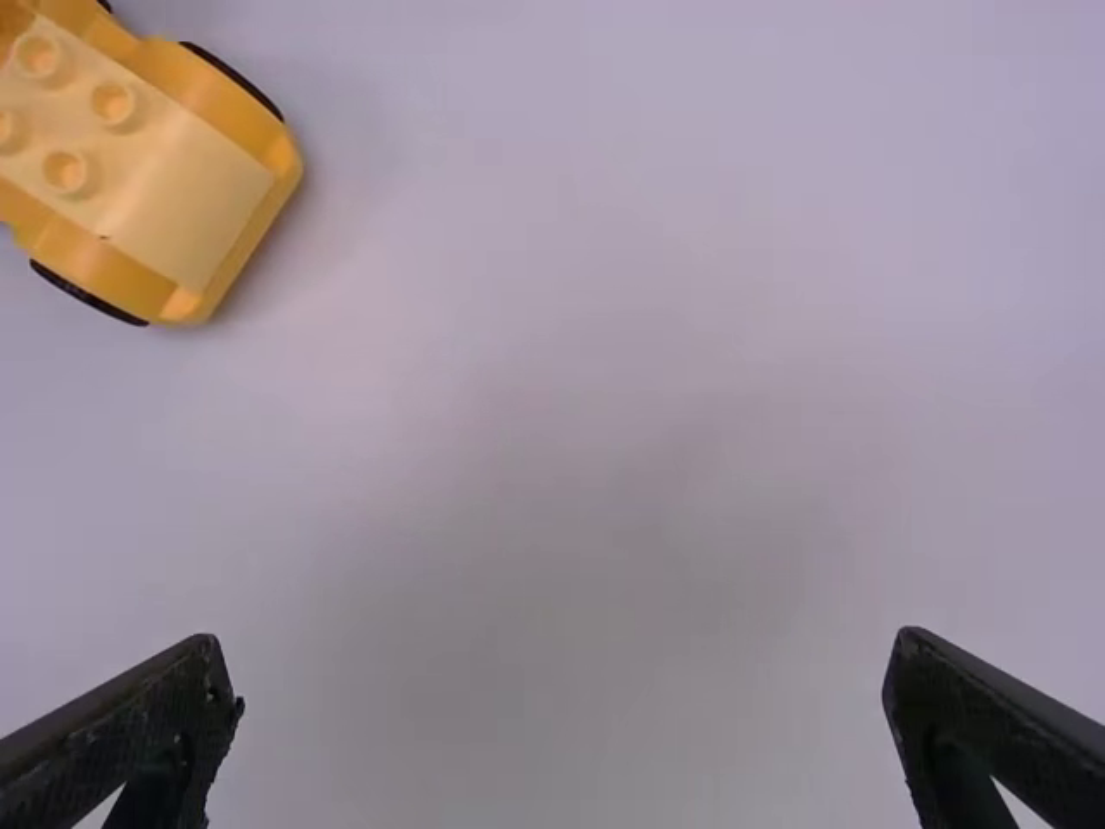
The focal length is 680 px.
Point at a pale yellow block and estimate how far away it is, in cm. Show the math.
Location: (97, 145)
Edge pixels: (73, 222), (158, 90)
Apparent size = √((158 - 73)² + (222 - 90)²) = 157 px
Physical size ≈ 3.1 cm
Depth = focal length · physical size / apparent size = 680 · 3.1 / 157 = 13.4 cm
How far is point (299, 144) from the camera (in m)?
0.171
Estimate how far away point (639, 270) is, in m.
0.179
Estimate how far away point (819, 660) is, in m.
0.183
